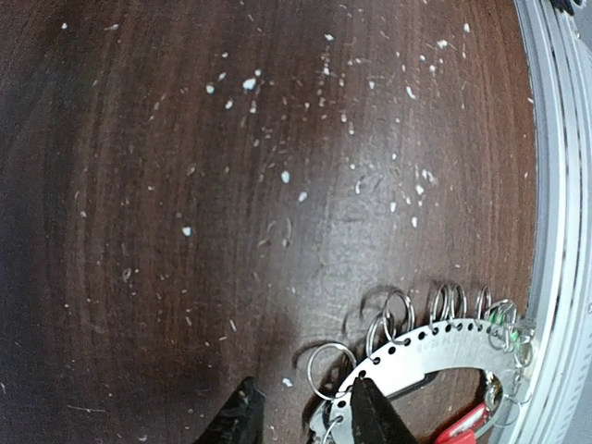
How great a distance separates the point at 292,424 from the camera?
0.390 feet

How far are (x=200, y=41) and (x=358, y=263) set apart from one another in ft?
0.37

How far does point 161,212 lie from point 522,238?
19.3cm

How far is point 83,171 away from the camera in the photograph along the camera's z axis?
3.70 inches

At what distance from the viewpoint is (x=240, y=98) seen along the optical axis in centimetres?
11.1

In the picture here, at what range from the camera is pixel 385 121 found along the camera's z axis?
0.13 m

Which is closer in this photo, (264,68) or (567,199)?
(264,68)

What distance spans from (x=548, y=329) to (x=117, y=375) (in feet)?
0.88

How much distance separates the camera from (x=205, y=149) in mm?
108

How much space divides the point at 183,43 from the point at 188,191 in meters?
0.06

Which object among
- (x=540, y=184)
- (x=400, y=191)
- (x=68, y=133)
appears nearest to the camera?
(x=68, y=133)

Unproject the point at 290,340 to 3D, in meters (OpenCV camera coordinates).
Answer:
(-0.006, 0.043, 0.118)

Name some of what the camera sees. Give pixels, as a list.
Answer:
- keyring (435,338)

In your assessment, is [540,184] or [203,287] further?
[540,184]

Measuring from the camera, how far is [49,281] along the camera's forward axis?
0.296 ft

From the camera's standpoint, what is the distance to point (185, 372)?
0.348 ft

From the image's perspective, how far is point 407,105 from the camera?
0.13 metres

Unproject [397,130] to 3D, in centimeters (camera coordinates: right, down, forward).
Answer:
(4.1, -4.5, 13.1)
